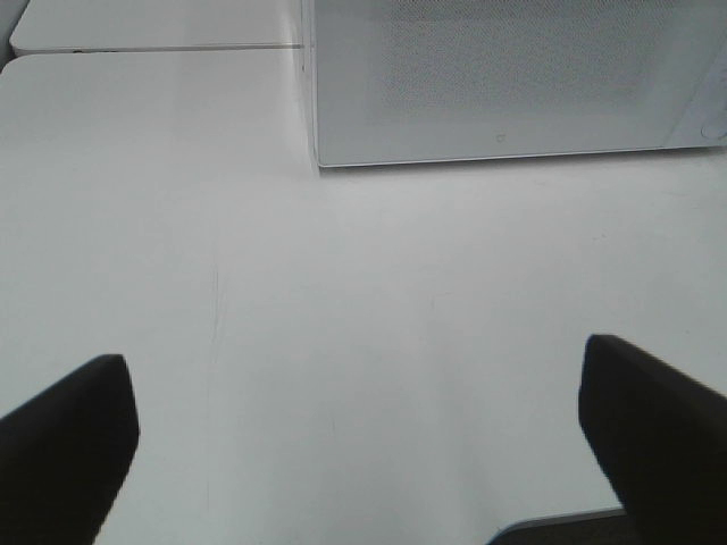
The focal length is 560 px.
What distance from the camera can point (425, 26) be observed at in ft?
1.429

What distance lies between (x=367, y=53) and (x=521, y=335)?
0.253 m

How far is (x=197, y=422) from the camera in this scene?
380 mm

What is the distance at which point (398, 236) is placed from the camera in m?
0.499

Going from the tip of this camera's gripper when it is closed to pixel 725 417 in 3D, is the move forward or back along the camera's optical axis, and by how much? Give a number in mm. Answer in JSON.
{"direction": "back", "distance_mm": 36}

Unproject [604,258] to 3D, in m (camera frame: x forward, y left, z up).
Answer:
(0.491, -0.212, -0.009)

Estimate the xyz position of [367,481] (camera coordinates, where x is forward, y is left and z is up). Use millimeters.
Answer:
(358, -4, -149)

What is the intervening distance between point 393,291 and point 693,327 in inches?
9.34

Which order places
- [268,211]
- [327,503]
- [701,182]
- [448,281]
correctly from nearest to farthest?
[327,503] < [448,281] < [268,211] < [701,182]

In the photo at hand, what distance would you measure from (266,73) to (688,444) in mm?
647

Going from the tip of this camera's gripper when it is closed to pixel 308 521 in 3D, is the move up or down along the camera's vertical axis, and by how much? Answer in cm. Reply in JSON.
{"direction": "down", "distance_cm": 13.4}

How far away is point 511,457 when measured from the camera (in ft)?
1.222

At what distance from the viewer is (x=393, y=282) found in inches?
18.34

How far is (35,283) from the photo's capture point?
1.482 feet

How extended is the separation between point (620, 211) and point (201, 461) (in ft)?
1.382

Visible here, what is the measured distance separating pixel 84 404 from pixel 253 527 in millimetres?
277

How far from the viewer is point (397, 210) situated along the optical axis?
1.709 feet

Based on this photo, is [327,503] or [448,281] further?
[448,281]

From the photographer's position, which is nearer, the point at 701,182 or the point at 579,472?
the point at 579,472

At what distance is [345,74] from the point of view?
0.454 m

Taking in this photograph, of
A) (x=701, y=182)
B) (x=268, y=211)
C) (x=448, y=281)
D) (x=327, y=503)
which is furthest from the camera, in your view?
(x=701, y=182)

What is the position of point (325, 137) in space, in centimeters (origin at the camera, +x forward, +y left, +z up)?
(50.5, 3.2, 9.9)

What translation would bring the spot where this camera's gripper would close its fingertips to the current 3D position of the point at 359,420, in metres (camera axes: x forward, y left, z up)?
(0.264, 0.001, -0.087)

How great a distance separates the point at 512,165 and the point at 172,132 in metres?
0.353

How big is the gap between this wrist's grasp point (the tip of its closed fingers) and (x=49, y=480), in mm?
59

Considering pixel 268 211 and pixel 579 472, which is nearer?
pixel 579 472

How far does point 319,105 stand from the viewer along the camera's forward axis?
480mm
